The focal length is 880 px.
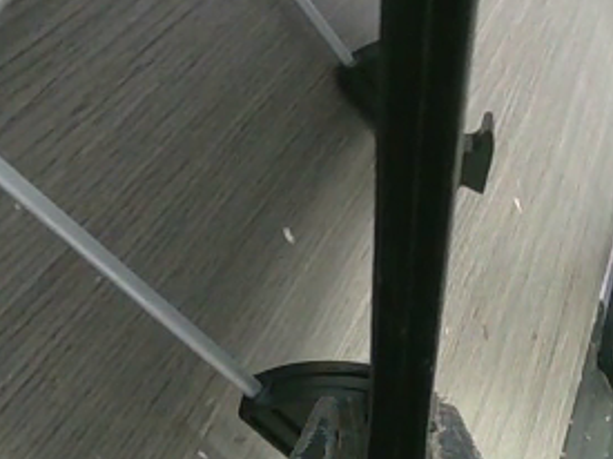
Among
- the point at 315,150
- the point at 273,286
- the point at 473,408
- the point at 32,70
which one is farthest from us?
the point at 473,408

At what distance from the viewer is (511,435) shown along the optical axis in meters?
0.368

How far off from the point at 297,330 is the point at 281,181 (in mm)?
48

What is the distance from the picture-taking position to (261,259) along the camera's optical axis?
26.7 centimetres

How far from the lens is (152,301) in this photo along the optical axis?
0.225m

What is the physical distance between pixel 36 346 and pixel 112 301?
0.98 inches

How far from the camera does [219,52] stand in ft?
0.904

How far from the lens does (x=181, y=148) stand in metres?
0.252

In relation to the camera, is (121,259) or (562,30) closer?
(121,259)

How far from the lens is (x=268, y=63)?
0.294 metres

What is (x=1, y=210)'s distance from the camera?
7.91 inches

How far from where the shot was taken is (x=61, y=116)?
0.727 feet

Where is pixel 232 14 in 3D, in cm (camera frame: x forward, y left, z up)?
(28.5, 2.2, 6.7)

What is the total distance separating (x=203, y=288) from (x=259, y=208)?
0.039m

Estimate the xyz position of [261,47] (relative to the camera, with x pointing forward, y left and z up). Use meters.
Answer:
(0.294, 0.014, 0.058)

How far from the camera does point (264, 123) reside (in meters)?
0.285

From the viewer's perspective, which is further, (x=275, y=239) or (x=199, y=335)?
(x=275, y=239)

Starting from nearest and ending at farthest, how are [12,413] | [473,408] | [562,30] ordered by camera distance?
[12,413]
[473,408]
[562,30]

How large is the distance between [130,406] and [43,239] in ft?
0.145

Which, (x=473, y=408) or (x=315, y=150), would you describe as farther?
(x=473, y=408)

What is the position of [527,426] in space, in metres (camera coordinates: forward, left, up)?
(0.382, -0.100, -0.089)

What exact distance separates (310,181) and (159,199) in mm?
71

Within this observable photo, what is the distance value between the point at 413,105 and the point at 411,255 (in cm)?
1.2
